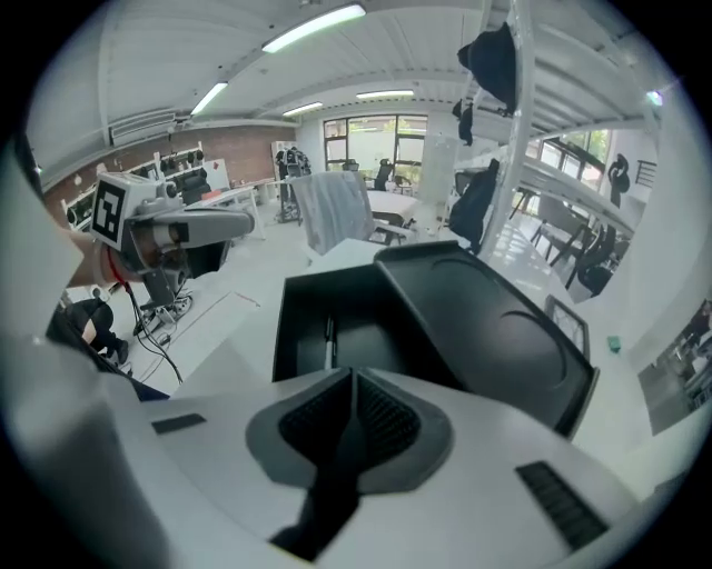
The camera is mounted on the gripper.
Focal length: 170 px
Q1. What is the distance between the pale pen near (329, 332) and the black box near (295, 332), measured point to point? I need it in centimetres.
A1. It's about 4.2 centimetres.

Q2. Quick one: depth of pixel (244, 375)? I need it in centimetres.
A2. It's roughly 15.7 centimetres from the lens.

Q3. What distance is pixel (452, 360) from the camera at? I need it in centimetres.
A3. 10.6 centimetres or so.

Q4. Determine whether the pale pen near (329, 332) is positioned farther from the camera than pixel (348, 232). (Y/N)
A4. N

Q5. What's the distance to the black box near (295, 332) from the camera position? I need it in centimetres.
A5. Looks like 19.0 centimetres.

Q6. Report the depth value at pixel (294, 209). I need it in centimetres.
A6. Roughly 302.2 centimetres.

